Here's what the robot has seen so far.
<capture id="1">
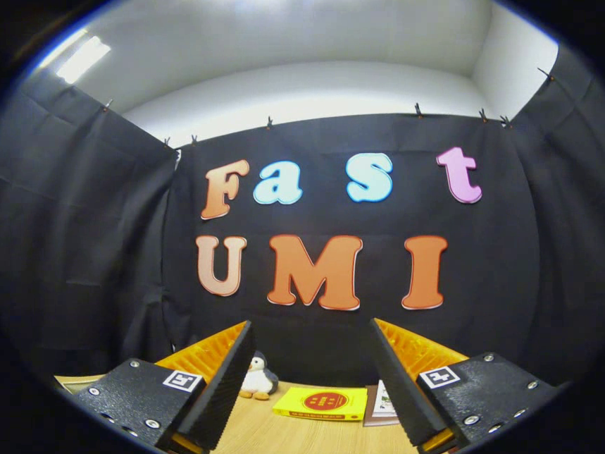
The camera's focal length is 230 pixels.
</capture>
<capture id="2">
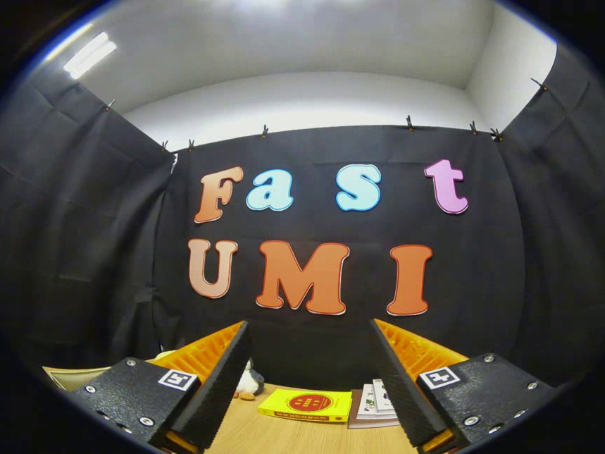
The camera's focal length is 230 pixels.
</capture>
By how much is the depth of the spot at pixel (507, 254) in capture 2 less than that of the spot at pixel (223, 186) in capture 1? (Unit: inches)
18.4 inches

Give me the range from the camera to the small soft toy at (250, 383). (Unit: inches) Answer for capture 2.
23.0 inches

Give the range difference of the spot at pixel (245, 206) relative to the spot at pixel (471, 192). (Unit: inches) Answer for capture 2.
11.2 inches

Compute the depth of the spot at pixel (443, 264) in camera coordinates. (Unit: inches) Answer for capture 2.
30.0 inches

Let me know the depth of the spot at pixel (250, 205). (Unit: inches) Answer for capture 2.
42.4 inches

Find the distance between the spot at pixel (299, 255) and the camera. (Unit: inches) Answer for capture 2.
36.6 inches

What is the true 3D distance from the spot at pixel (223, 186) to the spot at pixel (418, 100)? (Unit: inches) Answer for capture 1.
66.8 inches

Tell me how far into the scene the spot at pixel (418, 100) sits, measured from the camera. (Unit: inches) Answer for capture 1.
57.6 inches

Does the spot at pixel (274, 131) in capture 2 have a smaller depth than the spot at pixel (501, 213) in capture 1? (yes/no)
no

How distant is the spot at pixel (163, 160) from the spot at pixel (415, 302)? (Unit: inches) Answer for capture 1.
65.5 inches

